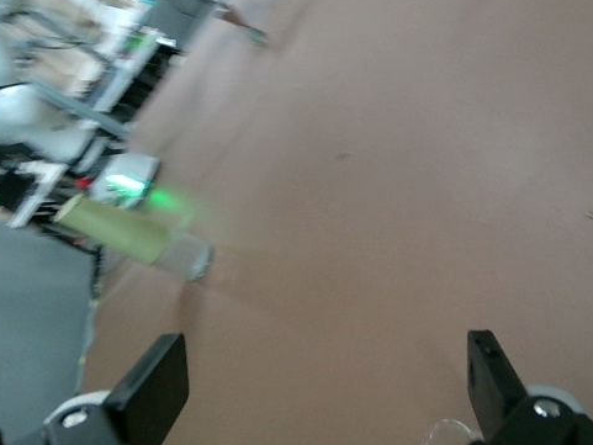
[request] What planar move lines the claw up with the cup at pixel (446,438), no forward motion?
[reply] right 82 mm, down 185 mm
[request] In this picture, how far from the camera is the cup at pixel (446,438)?
[reply] around 380 mm
